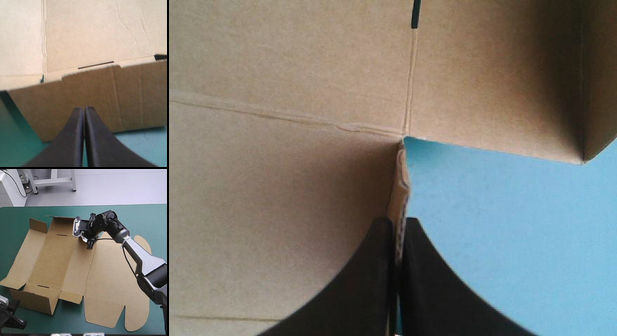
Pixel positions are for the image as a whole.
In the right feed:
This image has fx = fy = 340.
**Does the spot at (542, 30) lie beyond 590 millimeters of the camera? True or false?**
false

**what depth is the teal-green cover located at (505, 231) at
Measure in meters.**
It's 0.275 meters away.

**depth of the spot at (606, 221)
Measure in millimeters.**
Around 317 millimeters.

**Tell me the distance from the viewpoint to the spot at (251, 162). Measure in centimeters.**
Estimated at 20.3 centimeters.

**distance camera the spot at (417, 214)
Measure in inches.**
9.7 inches from the camera.

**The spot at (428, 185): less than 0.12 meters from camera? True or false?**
false

